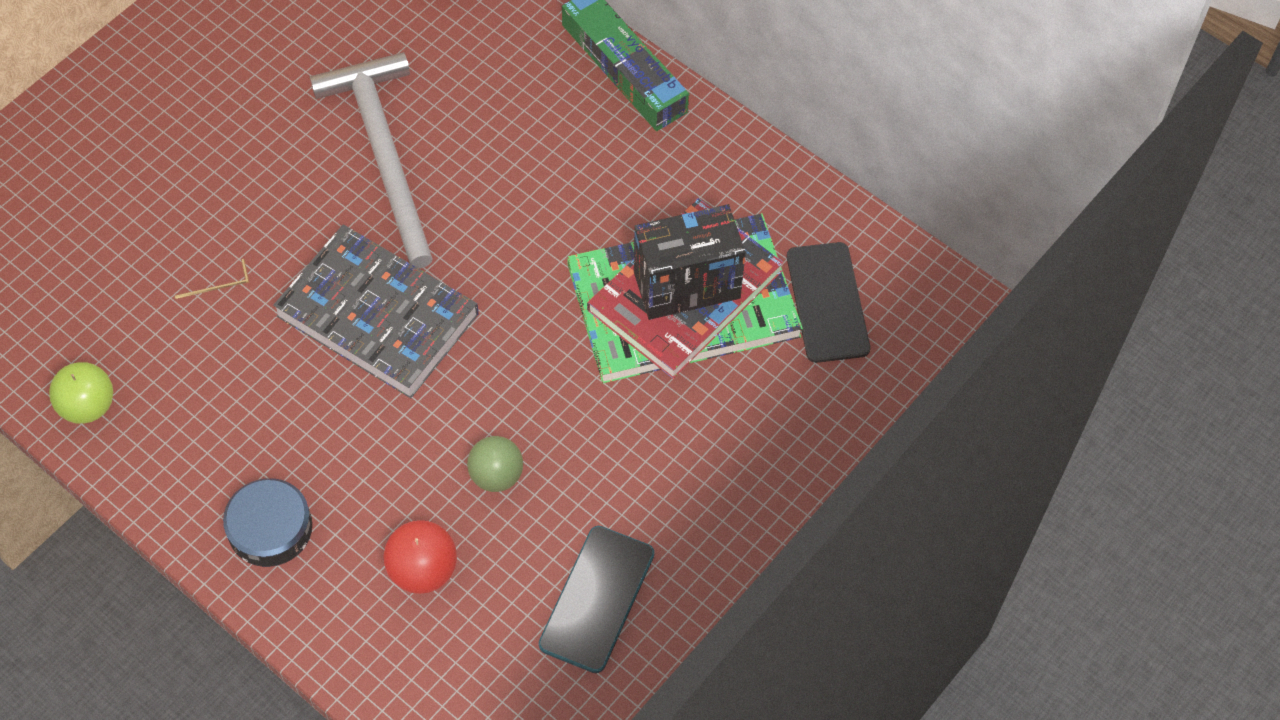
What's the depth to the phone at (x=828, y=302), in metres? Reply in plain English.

Measured from the camera, the phone at (x=828, y=302) is 2.14 meters away.

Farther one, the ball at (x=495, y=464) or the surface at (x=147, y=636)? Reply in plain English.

Between the ball at (x=495, y=464) and the surface at (x=147, y=636), the object deeper in the scene is the surface at (x=147, y=636).

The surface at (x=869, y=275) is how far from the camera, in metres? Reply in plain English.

The surface at (x=869, y=275) appears at a camera distance of 2.17 meters.

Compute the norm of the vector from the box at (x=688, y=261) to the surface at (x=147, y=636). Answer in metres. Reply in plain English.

The distance separating the box at (x=688, y=261) and the surface at (x=147, y=636) is roughly 1.23 meters.

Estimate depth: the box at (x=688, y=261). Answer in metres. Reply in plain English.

Seen from the camera, the box at (x=688, y=261) lies at a depth of 2.02 meters.

